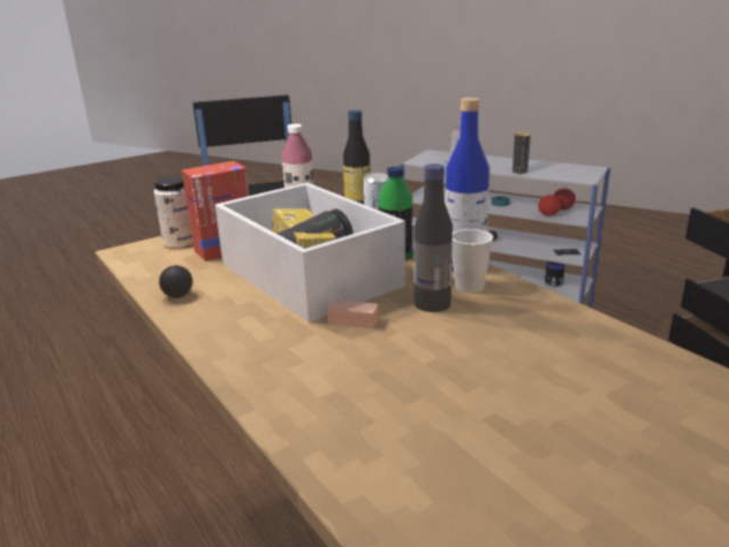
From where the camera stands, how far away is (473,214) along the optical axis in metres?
1.111

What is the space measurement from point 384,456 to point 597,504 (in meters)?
0.227

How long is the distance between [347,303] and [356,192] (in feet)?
1.535

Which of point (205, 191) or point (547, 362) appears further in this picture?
point (205, 191)

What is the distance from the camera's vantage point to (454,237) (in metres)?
1.089

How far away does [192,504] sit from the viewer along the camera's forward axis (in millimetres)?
1789

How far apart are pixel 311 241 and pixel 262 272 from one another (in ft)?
0.339

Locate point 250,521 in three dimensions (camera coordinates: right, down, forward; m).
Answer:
(-0.306, 0.664, 1.729)

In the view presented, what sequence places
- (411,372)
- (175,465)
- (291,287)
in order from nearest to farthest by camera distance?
(411,372)
(291,287)
(175,465)

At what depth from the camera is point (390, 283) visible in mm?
1098

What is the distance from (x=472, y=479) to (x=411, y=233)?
0.603 metres

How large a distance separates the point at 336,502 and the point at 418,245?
447mm

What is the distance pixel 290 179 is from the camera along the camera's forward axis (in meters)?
1.450

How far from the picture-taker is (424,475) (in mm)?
696

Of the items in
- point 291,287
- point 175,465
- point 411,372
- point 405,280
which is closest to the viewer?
point 411,372

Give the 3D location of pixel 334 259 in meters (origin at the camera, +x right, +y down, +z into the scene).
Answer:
(-0.047, -0.022, 1.005)

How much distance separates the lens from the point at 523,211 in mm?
2230

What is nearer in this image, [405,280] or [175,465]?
[405,280]

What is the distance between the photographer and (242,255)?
114.7 centimetres

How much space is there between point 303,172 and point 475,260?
0.542 metres

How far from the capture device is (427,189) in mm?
964

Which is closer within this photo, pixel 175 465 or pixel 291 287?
pixel 291 287

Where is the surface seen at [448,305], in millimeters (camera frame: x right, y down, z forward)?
(136, 52, 1038)
